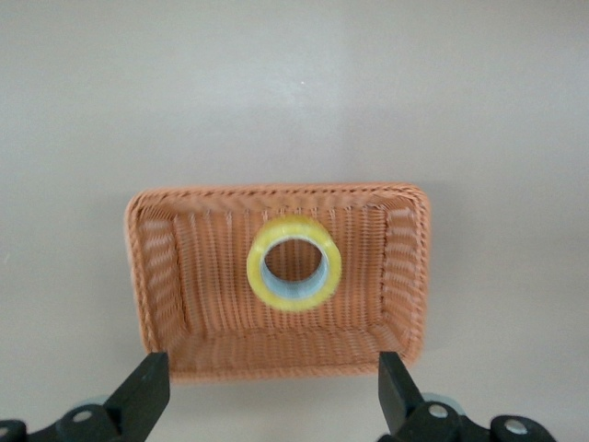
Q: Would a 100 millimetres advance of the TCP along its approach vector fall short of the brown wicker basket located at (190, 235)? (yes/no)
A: yes
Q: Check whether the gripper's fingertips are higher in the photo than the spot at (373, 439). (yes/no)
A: yes
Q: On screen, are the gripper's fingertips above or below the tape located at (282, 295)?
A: below
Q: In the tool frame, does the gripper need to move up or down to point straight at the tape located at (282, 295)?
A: down
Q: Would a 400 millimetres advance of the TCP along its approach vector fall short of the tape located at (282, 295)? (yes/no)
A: no
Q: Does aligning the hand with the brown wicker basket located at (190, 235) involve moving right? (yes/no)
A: no
